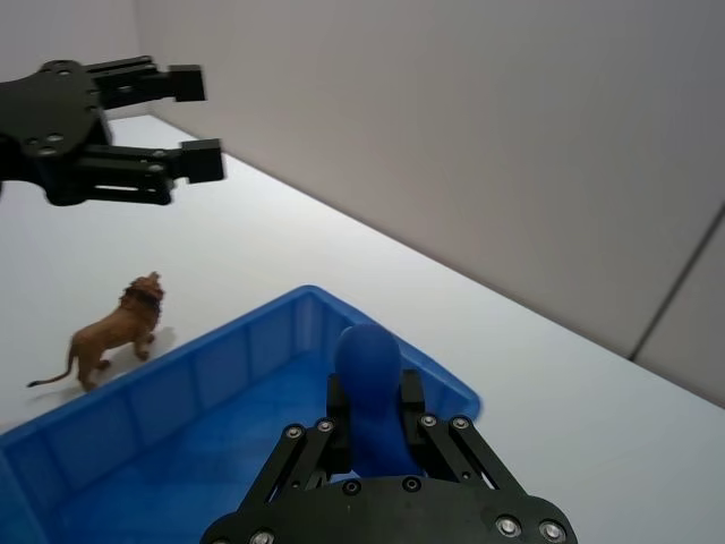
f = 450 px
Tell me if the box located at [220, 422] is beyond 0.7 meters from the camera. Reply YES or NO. NO
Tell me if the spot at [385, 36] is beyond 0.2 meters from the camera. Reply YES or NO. YES
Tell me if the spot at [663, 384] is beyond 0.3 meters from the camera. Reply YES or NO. YES
